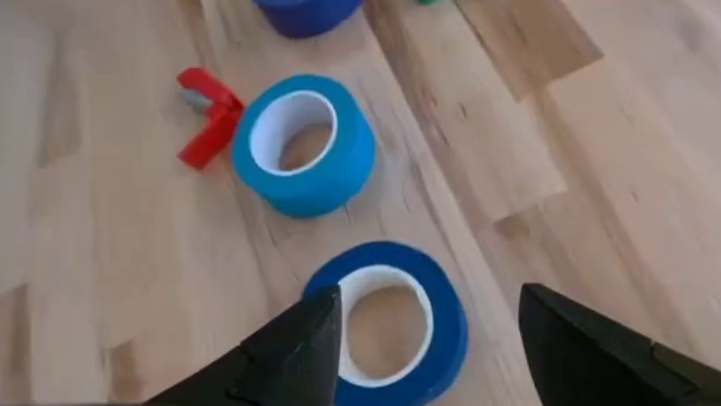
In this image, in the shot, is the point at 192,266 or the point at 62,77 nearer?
the point at 192,266

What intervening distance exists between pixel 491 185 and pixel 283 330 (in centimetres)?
13.9

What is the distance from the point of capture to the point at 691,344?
151 millimetres

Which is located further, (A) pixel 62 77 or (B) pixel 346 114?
(A) pixel 62 77

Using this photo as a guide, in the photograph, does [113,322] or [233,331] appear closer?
[233,331]

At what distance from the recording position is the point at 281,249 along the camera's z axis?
219 mm

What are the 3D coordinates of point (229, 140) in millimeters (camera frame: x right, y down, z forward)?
(-68, -32, 252)

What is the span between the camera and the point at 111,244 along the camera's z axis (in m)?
0.253

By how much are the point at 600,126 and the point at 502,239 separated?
0.065m

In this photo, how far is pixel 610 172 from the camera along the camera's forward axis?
7.21 inches

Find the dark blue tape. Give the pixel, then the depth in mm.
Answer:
[385,328], 188 mm

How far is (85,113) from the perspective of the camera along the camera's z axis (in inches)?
11.89

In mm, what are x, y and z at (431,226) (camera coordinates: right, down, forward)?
(31, 10, 199)

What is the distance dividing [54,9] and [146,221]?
21.6cm

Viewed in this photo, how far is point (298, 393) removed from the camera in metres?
0.072

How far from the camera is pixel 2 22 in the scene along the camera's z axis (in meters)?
0.373

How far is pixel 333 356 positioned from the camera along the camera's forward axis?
92 millimetres

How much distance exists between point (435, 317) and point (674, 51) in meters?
0.156
